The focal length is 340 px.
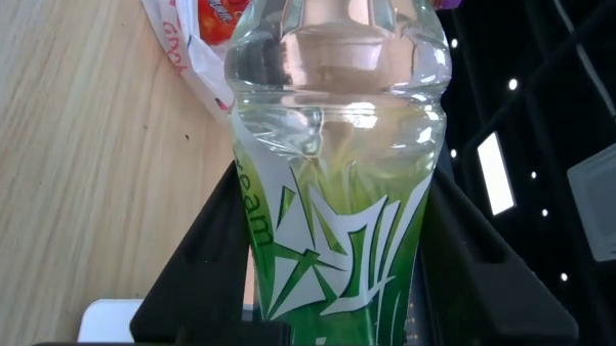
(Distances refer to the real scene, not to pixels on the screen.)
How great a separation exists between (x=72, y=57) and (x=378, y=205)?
0.137m

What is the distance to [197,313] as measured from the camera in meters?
0.067

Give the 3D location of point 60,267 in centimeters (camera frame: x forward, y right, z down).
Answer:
(12.2, -8.9, 3.4)

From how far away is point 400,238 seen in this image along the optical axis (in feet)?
0.305

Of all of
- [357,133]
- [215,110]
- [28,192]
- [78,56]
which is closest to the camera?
[357,133]

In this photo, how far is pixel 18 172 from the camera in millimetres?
109

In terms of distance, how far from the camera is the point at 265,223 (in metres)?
0.093

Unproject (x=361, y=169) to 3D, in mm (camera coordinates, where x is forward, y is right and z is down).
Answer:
(85, 14, -1)

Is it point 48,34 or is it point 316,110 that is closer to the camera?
point 316,110

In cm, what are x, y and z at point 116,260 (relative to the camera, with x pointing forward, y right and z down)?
(15.4, -8.7, 4.0)

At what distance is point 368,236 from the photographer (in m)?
0.089

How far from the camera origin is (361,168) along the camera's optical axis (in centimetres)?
8.5

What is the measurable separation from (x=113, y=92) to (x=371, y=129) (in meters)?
0.138

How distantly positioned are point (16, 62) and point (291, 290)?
11.7 centimetres

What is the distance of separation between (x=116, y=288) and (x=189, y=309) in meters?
0.107

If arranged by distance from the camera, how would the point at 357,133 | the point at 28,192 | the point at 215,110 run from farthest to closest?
the point at 215,110 > the point at 28,192 > the point at 357,133

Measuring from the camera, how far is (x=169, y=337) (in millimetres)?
64

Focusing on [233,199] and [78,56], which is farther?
[78,56]

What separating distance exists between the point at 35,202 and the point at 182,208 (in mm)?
120

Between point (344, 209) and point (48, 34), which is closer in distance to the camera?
point (344, 209)

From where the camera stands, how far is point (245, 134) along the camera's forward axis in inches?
3.49

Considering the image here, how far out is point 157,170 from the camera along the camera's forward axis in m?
0.200
